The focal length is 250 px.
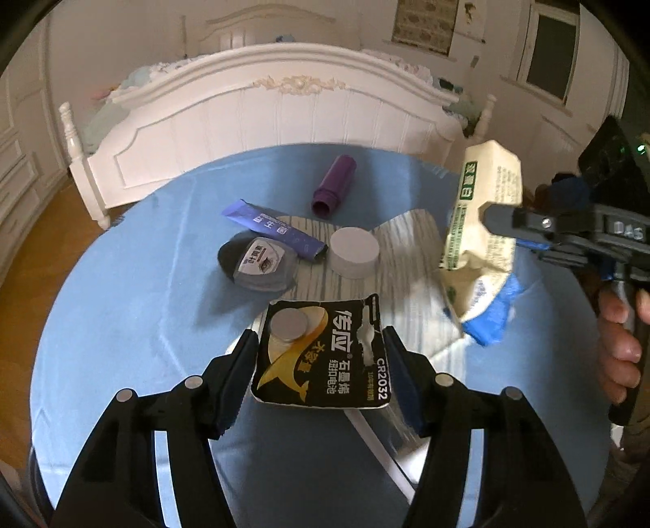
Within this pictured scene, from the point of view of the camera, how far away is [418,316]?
160mm

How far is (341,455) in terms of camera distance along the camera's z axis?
10.1cm

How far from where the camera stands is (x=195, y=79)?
0.58 m

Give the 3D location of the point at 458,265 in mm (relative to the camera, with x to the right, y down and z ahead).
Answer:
(84, -3, 134)

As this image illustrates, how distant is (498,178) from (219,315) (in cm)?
19.4

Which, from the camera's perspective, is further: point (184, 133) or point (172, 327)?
point (184, 133)

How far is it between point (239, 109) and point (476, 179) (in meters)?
0.88

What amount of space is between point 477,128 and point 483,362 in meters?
1.28

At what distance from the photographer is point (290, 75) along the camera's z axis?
0.67 metres

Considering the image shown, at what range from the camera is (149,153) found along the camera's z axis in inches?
28.84

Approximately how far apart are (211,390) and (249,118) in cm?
94.0

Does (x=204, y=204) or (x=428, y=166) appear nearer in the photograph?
(x=204, y=204)

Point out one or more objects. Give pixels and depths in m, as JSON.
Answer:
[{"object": "white carved bed footboard", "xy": [280, 110], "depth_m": 0.771}, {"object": "round counter", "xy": [122, 309], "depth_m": 0.132}, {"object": "black battery card", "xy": [325, 353], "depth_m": 0.114}]

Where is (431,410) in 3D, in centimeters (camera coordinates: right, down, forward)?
(3.5, 4.3, 6.3)

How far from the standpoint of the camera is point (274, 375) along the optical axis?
0.352ft

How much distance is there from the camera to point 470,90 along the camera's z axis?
1586 millimetres

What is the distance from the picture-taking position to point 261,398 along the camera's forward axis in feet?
0.33

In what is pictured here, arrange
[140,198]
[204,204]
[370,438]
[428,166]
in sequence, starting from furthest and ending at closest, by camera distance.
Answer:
1. [140,198]
2. [428,166]
3. [204,204]
4. [370,438]
